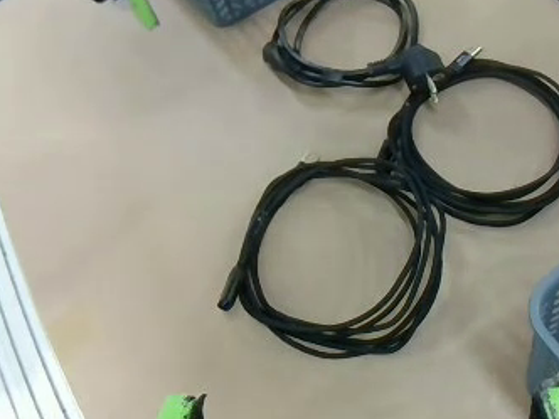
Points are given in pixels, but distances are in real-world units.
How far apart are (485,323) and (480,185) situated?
120 millimetres

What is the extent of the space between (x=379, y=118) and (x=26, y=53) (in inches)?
19.40

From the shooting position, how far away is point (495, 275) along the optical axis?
1.423 ft

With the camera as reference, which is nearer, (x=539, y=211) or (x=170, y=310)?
(x=539, y=211)

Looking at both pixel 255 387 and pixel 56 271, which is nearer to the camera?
pixel 255 387

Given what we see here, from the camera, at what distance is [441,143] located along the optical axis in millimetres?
508

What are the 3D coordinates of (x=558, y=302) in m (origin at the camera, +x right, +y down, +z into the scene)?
(0.158, 0.053, 0.320)

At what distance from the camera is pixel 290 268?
18.94 inches

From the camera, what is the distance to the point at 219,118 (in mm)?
588

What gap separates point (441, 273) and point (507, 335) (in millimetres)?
69

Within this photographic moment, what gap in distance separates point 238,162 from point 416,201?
17.1 cm

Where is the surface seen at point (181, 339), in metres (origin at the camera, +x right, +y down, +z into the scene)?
(-0.079, 0.101, 0.472)

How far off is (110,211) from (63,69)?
245 millimetres

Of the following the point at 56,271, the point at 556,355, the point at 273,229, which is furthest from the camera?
the point at 56,271

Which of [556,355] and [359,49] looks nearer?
[556,355]

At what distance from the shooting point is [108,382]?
1.535ft

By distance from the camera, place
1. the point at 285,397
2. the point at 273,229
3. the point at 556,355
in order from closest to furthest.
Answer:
the point at 556,355, the point at 285,397, the point at 273,229

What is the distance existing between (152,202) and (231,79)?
154mm

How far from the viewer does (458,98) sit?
0.532m

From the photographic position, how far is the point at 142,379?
0.462m

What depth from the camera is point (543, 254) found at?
1.418ft

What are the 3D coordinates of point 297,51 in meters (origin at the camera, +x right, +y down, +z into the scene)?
(0.015, -0.158, 0.595)

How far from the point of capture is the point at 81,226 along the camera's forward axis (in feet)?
1.839
